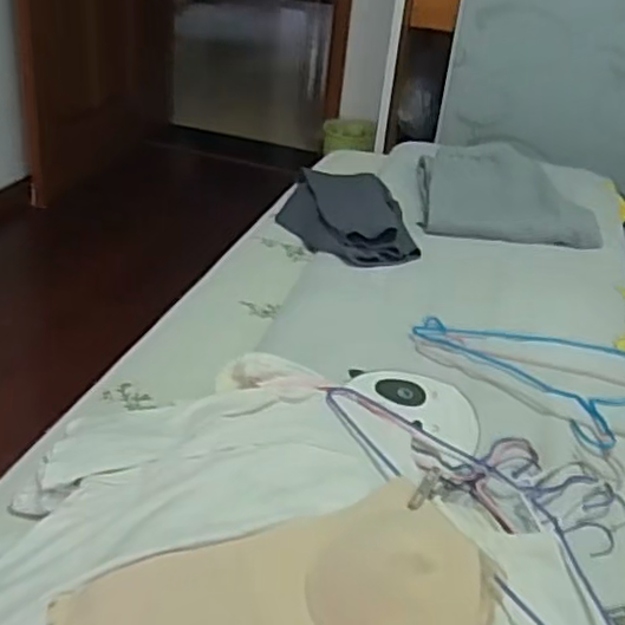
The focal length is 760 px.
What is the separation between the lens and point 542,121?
6.751ft

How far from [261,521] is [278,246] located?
64.4 centimetres

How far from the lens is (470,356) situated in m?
0.89

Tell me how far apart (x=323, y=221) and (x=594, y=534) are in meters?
0.69

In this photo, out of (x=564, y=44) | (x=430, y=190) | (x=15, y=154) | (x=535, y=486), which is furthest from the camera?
(x=15, y=154)

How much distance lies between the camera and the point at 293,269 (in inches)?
43.94

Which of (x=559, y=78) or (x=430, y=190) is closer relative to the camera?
(x=430, y=190)

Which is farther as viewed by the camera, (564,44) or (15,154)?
(15,154)

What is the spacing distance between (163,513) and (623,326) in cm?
66.1

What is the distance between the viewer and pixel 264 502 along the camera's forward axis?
66.3cm

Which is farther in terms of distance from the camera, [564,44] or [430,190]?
[564,44]

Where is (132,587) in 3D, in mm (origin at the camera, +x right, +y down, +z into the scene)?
(-136, 208, 582)

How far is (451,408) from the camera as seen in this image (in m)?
0.81

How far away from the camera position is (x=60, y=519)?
0.66 meters

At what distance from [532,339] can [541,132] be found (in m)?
1.30

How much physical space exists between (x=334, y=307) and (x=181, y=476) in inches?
15.03

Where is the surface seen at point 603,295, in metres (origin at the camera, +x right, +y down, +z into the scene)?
(0.404, -0.023, 1.059)

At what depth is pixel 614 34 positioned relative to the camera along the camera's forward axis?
6.153 feet

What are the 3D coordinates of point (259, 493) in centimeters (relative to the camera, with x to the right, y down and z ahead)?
(-4.7, 15.8, 67.0)

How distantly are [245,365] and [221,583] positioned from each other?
0.27m

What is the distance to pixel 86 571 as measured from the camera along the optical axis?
0.60 m

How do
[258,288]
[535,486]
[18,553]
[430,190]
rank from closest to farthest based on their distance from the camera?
[18,553]
[535,486]
[258,288]
[430,190]

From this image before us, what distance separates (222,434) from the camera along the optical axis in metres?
0.73
